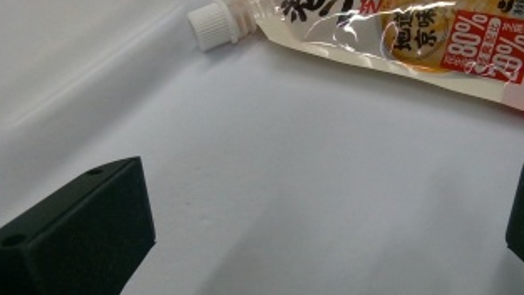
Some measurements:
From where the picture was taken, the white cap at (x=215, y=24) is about 15.9cm away.
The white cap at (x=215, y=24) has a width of 1.8cm.
